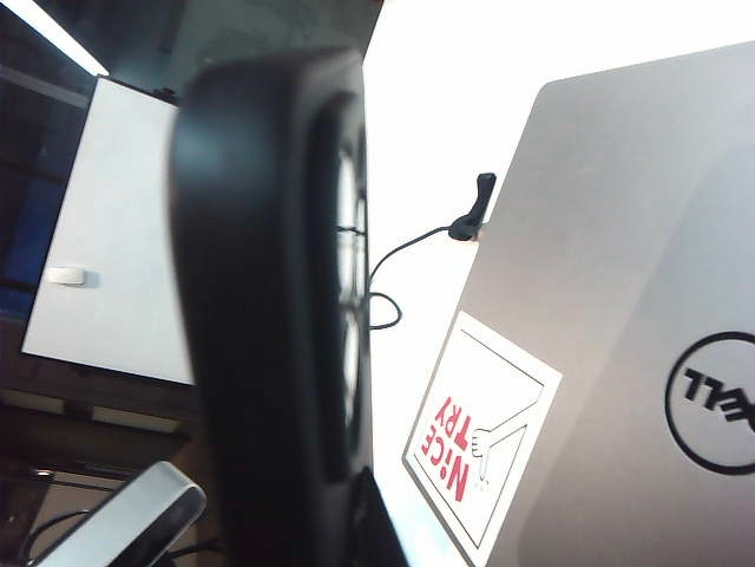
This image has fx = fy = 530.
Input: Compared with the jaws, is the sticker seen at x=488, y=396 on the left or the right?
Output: Right.
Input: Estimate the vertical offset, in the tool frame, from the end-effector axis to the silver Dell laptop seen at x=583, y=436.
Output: The gripper should go 0.068 metres down.
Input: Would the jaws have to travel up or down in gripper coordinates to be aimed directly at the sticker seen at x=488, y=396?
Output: It's down.
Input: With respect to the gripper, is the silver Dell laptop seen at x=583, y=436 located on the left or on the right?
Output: From what I can see, right.
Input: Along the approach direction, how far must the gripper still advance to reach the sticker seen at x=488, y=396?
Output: 0.126 metres along the approach axis.
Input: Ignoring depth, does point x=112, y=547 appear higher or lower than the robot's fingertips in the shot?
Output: Point x=112, y=547 is lower in the shot.
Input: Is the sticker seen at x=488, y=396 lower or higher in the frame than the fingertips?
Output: The sticker seen at x=488, y=396 is higher in the frame.
